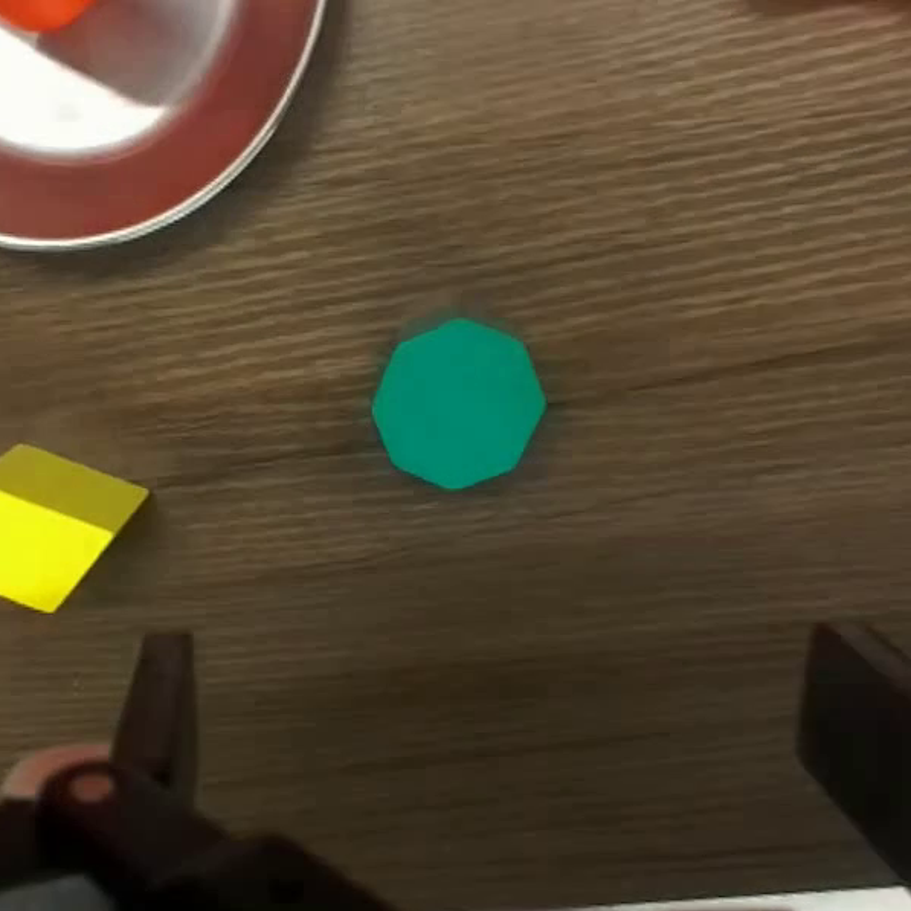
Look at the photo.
<question>For my lab report, what is the width of the green block in cm? Tell me briefly.</question>
<answer>3.8 centimeters or so.</answer>
